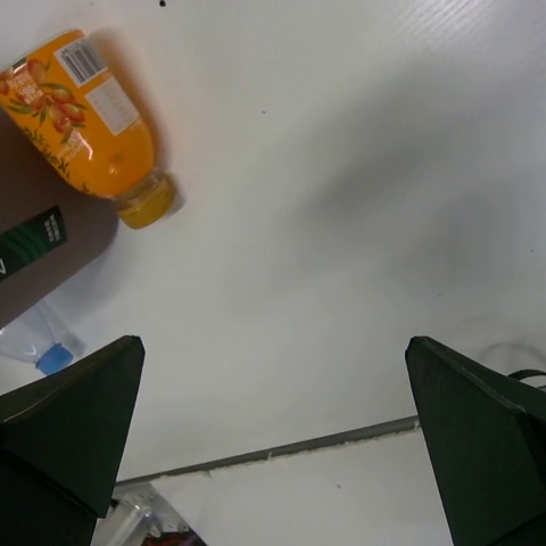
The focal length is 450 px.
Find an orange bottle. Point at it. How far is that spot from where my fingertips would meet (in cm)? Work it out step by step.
Where the fingertips would meet: pixel (274, 343), depth ≈ 14.9 cm
Orange bottle: pixel (60, 93), depth ≈ 24.1 cm
Forward = object depth - fingertip depth = 24.1 - 14.9 = 9.2 cm
Right of the fingertips ≈ -11.8 cm
Down from the fingertips ≈ -12.2 cm
Straight-line distance = √(forward² + right² + down²) = √(9.2² + (-11.8)² + (-12.2)²) = 19.3 cm
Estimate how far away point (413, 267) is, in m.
0.276
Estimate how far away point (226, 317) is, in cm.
36.8
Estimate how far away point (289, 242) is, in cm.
30.4
